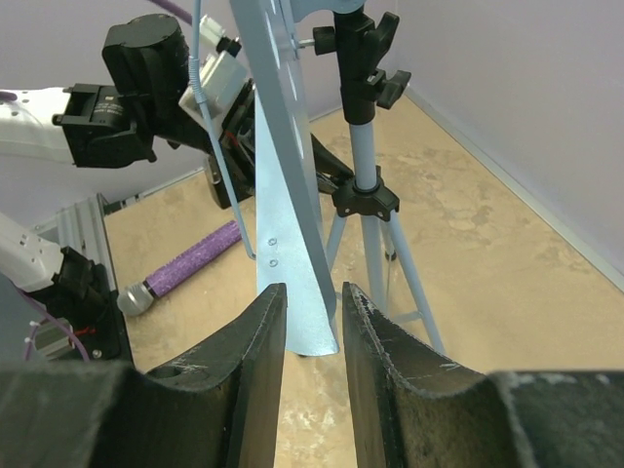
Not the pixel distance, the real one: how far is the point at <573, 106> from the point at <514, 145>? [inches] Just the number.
5.8

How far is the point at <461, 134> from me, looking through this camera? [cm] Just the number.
85.3

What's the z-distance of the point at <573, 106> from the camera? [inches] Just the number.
23.8

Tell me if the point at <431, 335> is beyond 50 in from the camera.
No.

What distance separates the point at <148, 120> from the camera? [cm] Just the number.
41.5

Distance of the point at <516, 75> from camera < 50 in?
Yes.

